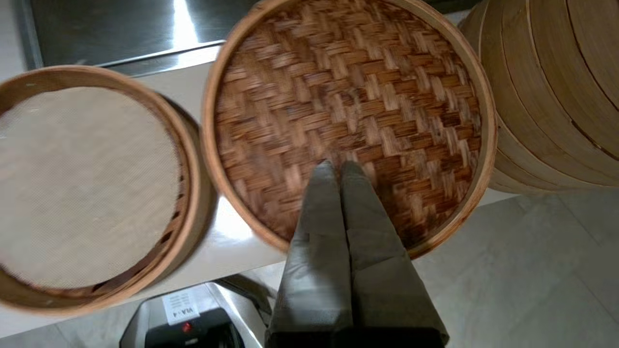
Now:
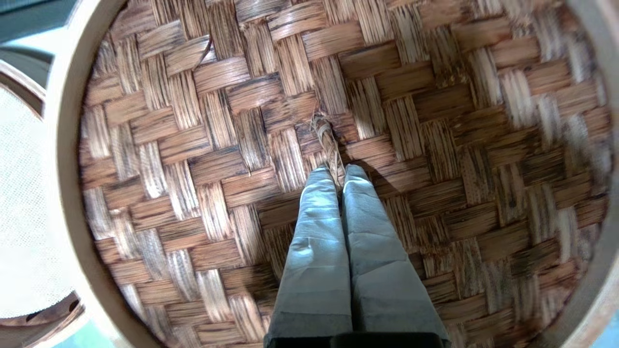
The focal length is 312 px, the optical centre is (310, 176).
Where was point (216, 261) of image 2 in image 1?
[302, 178]
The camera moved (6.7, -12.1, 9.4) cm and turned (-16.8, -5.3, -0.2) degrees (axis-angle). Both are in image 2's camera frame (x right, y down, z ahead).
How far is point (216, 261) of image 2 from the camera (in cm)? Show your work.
In image 1: (302, 178)
Lens distortion: small
Without the rotation = (302, 178) rotated by (16.8, 5.3, 0.2) degrees = (332, 84)
Shift in y = 84 - 261 = -177 px
Pixels from centre = 84 - 176 = -92 px
Depth = (focal length * move down - pixels from centre * move ahead) / shift = (312 * (-12.1) - (-92) * 9.4) / (-177) = (-3775.2 - (-864.8)) / (-177) = -2910.4 / (-177) = 16.4 cm
